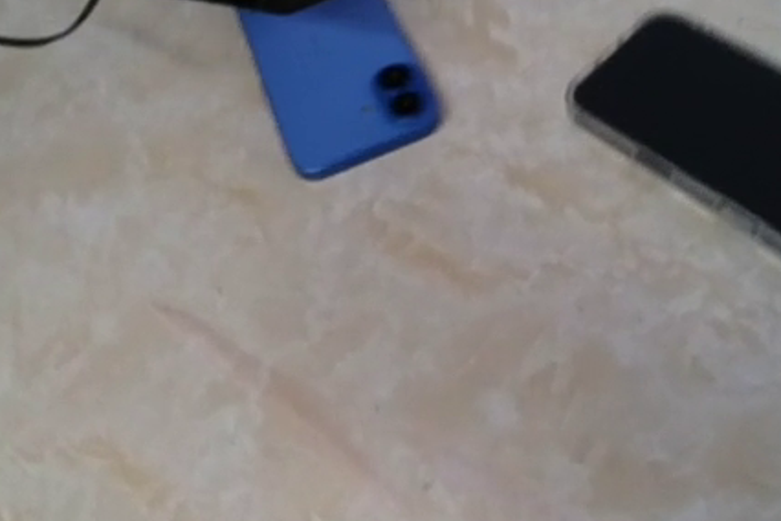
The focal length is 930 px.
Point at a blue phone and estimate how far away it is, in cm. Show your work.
Location: (345, 83)
Edges: (269, 100), (412, 48)
Apparent span = sqrt((412 - 269)^2 + (100 - 48)^2) = 152 px
Real span: about 7.0 cm
Depth = focal length * real span / apparent span = 930 * 7.0 / 152 = 42.8 cm
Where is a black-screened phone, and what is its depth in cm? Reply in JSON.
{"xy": [759, 149], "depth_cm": 35.0}
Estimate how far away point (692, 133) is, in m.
0.361
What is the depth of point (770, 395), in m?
0.314
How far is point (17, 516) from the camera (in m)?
0.359
